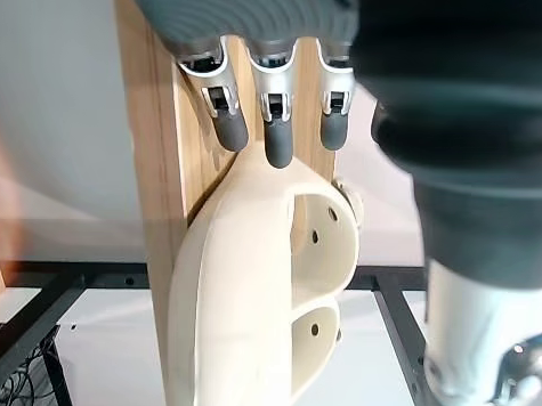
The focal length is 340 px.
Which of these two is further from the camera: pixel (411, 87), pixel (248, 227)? pixel (248, 227)
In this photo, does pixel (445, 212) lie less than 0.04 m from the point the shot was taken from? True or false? False
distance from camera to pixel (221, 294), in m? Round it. 0.11
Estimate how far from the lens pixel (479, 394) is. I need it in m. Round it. 0.07
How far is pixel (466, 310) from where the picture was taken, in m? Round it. 0.06
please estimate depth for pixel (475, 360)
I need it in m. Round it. 0.07
